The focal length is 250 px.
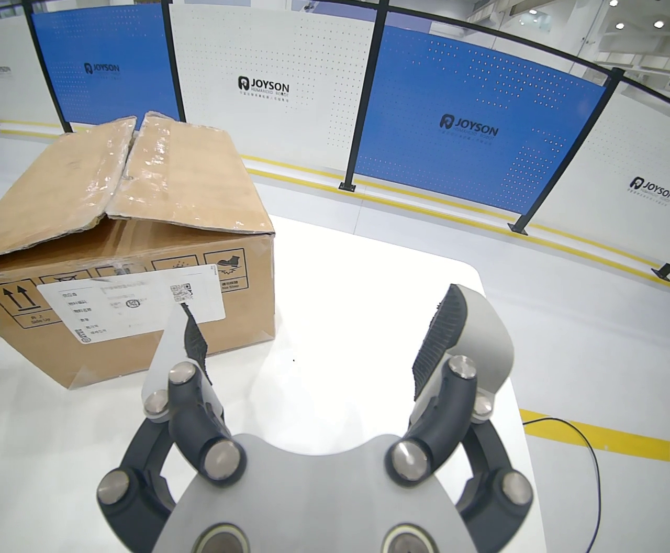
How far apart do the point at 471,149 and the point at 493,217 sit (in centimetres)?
65.5

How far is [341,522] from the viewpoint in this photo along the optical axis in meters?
0.049

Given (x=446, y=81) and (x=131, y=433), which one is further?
(x=446, y=81)

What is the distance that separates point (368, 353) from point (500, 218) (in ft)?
7.895

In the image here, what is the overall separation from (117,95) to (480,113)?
293.7 cm

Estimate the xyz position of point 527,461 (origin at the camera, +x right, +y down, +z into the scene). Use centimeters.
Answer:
(21.2, 19.2, 25.4)

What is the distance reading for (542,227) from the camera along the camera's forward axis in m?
2.087

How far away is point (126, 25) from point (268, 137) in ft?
4.285

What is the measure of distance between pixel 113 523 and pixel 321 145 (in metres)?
2.299

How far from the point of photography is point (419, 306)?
1.286ft

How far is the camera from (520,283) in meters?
1.550

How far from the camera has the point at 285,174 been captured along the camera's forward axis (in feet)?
7.098

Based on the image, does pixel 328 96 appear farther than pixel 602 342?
Yes

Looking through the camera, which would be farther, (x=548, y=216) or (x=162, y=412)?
(x=548, y=216)

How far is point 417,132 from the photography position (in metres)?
1.837

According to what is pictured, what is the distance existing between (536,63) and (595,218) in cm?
133.5

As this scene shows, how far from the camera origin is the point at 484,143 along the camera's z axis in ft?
5.830

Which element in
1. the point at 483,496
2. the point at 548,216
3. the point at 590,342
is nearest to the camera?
the point at 483,496

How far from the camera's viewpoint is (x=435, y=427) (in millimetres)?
66

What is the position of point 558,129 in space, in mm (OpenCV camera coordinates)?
(1590, -1030, 1591)

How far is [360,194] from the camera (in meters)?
2.116

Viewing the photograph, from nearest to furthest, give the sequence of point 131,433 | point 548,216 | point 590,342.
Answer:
point 131,433
point 590,342
point 548,216

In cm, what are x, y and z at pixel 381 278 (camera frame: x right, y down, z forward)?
(9.0, 0.3, 42.6)
